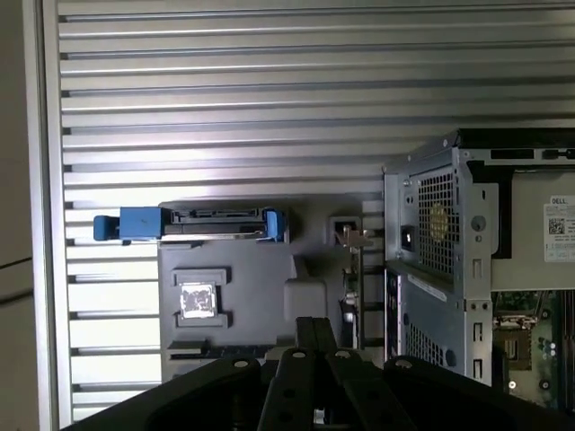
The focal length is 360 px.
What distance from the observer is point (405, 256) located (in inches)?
13.75

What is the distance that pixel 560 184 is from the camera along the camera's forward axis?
0.224 metres

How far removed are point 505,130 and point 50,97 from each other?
1.396 ft

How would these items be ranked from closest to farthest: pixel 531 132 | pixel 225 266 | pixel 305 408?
pixel 305 408, pixel 531 132, pixel 225 266

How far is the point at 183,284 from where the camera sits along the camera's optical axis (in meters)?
0.363

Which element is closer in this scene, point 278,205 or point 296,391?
point 296,391

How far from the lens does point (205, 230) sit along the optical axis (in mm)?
225

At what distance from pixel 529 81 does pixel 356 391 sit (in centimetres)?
42.1

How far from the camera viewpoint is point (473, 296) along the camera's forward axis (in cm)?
20.9

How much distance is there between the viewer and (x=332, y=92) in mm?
377

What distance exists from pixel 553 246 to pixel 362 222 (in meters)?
0.181

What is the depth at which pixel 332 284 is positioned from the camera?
14.71 inches

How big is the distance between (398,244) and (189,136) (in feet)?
0.812

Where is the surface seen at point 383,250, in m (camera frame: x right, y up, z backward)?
(0.102, -0.033, -0.381)

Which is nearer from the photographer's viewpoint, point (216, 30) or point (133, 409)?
point (133, 409)

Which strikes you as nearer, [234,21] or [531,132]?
[531,132]

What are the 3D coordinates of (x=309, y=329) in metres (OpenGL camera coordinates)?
(0.009, -0.045, -0.145)

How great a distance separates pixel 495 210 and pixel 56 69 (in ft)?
1.429

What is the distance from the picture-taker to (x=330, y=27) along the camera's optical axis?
375mm

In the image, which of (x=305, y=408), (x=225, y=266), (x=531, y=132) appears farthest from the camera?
(x=225, y=266)

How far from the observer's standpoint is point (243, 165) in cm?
37.9

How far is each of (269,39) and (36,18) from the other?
0.251 m

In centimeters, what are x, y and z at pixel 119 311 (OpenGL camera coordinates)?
(-18.1, -9.9, -38.0)
